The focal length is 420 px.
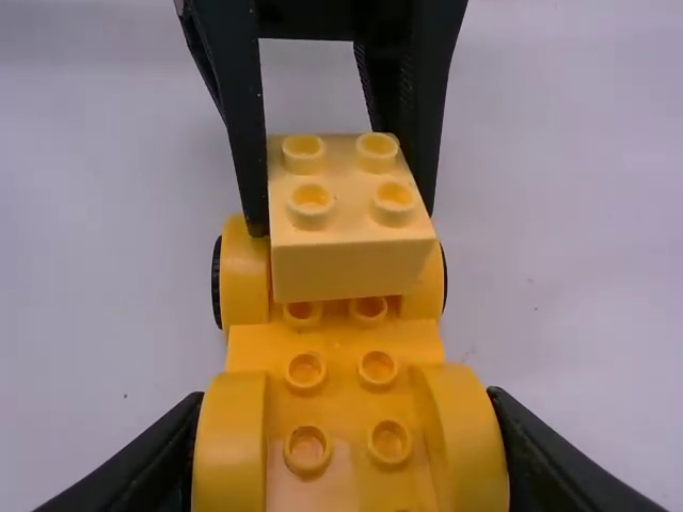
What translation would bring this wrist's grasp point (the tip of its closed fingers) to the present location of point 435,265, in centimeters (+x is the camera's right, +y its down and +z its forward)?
(2.3, -3.4, 1.0)

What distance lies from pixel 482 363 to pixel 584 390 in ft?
0.09

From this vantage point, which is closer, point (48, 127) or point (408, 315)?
point (408, 315)

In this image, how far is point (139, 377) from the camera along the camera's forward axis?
0.11 meters

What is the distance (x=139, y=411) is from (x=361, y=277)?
6.9 cm

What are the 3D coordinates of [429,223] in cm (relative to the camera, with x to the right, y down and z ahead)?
(1.8, -0.8, 8.5)

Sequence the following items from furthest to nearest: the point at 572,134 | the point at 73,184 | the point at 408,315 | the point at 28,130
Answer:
the point at 572,134 → the point at 28,130 → the point at 73,184 → the point at 408,315

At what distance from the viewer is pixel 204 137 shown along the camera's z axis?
18.7 centimetres

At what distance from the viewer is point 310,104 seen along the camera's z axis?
0.21 meters

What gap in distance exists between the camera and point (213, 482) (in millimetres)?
69

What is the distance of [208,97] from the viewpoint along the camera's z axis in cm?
21.0

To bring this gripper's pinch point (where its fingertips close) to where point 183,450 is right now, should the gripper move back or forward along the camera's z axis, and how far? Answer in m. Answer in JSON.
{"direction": "back", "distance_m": 0.020}

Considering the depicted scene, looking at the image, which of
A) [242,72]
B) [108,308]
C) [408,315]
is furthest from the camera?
[108,308]

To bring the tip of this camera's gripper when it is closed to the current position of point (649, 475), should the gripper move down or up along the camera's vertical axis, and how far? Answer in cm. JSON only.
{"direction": "down", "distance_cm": 1.9}

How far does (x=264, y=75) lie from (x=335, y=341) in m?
0.18

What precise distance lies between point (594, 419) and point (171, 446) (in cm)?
10.7

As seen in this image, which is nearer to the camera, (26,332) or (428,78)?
(428,78)

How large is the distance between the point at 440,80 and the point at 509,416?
71mm

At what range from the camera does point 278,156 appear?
0.310ft

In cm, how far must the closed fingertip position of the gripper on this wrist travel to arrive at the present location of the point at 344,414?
0.7

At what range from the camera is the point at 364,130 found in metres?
0.20

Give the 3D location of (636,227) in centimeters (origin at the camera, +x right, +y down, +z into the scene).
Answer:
(11.7, -1.3, 16.5)

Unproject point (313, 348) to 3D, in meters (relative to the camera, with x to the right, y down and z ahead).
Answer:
(-0.007, 0.020, 0.097)

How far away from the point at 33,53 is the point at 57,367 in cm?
20.7

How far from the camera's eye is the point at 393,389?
9.2 centimetres

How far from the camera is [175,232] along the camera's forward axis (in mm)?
148
